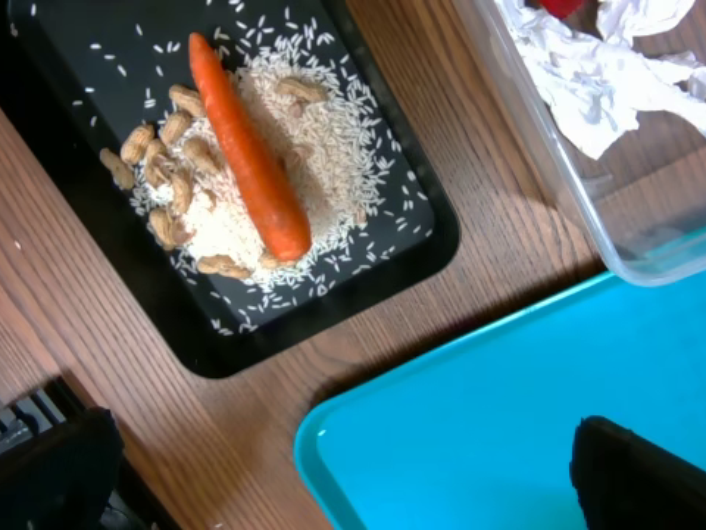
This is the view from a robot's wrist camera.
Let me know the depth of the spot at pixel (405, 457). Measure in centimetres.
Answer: Roughly 34.2 cm.
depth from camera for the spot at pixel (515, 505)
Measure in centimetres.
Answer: It's roughly 34.6 cm from the lens.
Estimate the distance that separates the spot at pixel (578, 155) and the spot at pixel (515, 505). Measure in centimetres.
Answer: I get 24.8 cm.
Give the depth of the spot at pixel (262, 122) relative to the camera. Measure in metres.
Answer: Around 0.278 m.
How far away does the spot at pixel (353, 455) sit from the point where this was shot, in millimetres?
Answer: Looks like 345 mm.
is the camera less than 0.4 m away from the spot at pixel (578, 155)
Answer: yes
